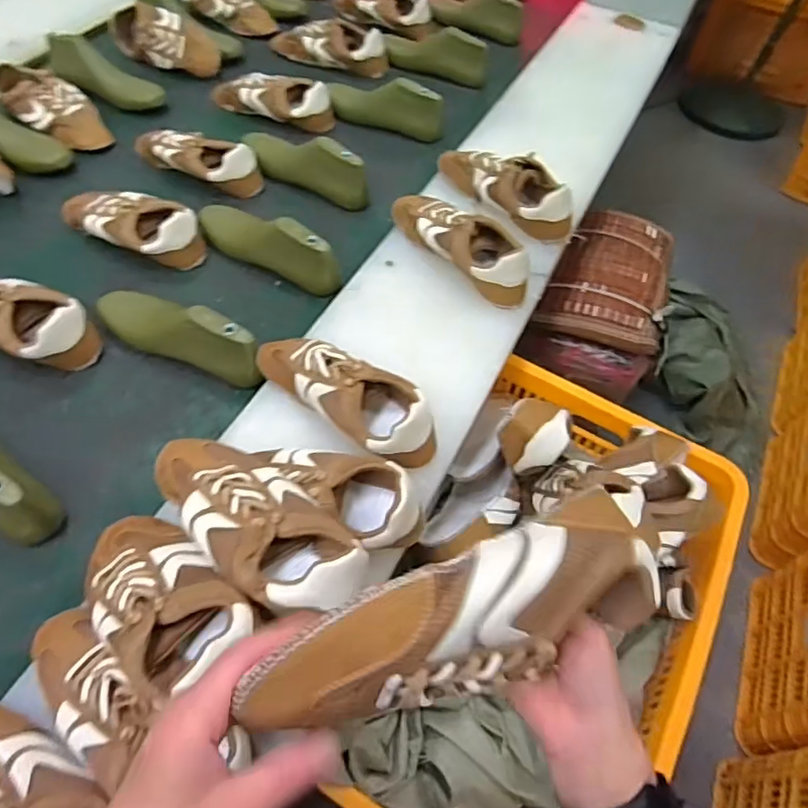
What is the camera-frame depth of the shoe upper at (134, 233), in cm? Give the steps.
Edge pixels: (64, 202), (206, 258)
True span across the view ≈ 22.9 cm
Apparent span = √((206 - 64)² + (258 - 202)²) = 153 px
Focal length ≈ 600 px
Depth = focal length · true span / apparent span = 600 · 22.9 / 153 = 89.8 cm
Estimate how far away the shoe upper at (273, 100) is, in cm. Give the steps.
Edge pixels: (213, 89), (335, 123)
True span across the view ≈ 23.5 cm
Apparent span = √((335 - 213)² + (123 - 89)²) = 127 px
Depth = focal length · true span / apparent span = 600 · 23.5 / 127 = 111.0 cm
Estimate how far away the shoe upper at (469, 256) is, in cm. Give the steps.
Edge pixels: (397, 199), (525, 298)
True span across the view ≈ 23.0 cm
Apparent span = √((525 - 397)² + (298 - 199)²) = 162 px
Depth = focal length · true span / apparent span = 600 · 23.0 / 162 = 85.2 cm
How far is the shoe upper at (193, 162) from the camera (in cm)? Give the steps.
Edge pixels: (139, 137), (264, 184)
True span across the view ≈ 22.3 cm
Apparent span = √((264 - 139)² + (184 - 137)²) = 134 px
Depth = focal length · true span / apparent span = 600 · 22.3 / 134 = 99.9 cm
